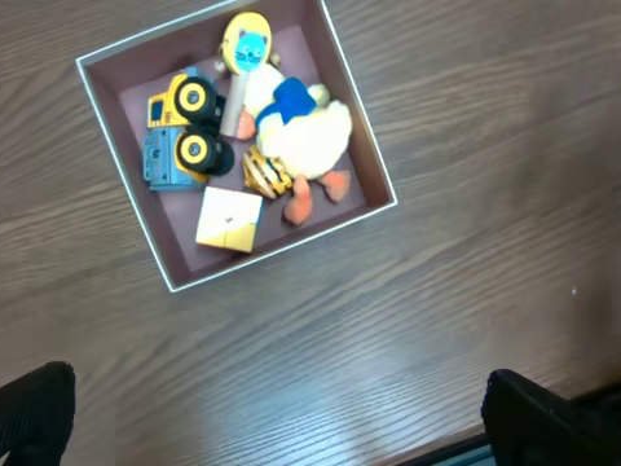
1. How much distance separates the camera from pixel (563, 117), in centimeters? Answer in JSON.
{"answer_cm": 44.5}
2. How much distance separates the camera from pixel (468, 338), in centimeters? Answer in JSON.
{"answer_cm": 44.5}
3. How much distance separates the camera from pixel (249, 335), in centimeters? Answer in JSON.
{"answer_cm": 41.8}
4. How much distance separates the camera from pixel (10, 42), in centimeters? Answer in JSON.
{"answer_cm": 37.7}
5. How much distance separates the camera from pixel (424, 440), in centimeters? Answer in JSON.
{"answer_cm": 44.5}
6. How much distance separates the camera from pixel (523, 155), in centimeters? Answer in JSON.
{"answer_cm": 44.2}
